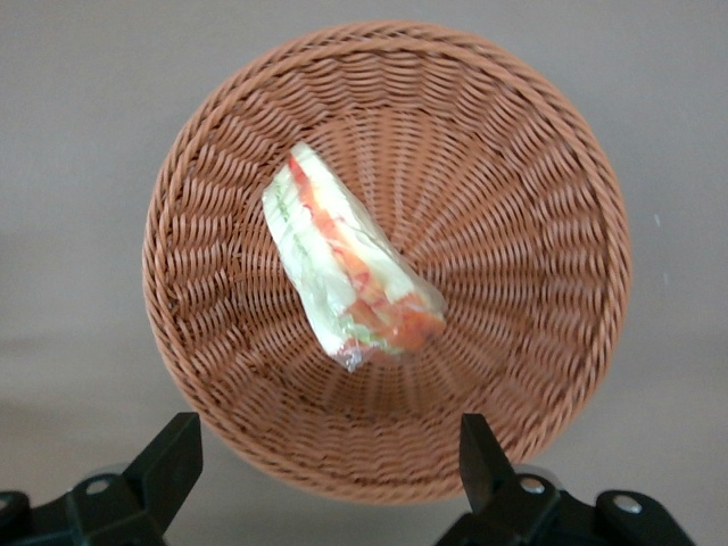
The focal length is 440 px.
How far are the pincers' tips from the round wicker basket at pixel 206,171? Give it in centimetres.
18.1 cm
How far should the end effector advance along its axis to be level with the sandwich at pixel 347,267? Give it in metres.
0.049 m
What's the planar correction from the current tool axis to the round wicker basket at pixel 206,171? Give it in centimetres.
left: 8.6 cm / up: 9.9 cm
